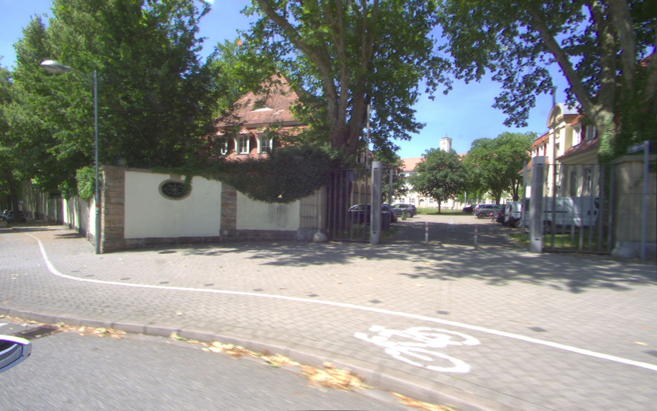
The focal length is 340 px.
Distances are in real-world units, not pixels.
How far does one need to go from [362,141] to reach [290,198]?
7151mm

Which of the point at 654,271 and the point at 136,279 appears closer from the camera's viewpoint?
the point at 136,279

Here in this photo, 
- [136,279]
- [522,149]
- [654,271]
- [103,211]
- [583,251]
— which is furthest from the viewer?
[522,149]

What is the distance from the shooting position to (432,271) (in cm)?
768

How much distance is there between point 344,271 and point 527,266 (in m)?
4.72

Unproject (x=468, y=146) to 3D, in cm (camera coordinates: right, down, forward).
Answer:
(2430, -1095, 5838)

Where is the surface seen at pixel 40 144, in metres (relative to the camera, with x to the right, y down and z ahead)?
(-15.24, -3.39, 17.74)

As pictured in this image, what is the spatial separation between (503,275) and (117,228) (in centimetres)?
1181

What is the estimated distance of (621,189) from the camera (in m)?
10.2

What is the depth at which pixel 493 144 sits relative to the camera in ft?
180

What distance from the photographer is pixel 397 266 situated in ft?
27.1

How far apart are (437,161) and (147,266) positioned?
47.1 meters

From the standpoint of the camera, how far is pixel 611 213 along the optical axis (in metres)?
12.3

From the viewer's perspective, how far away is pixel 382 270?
7.82 m

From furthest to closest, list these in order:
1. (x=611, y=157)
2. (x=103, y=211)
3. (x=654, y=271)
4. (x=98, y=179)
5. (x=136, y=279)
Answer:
(x=98, y=179) > (x=611, y=157) > (x=103, y=211) > (x=654, y=271) > (x=136, y=279)

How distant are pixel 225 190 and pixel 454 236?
11334 millimetres

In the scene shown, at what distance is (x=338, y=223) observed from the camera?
53.5 ft

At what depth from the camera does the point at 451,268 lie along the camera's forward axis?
26.4 feet

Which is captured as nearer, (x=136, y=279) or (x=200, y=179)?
(x=136, y=279)

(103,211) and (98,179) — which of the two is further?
(98,179)

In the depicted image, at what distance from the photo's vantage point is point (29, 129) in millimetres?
15645

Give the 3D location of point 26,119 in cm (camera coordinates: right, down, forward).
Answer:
(-1387, -408, 1539)

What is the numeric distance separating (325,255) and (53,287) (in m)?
6.28
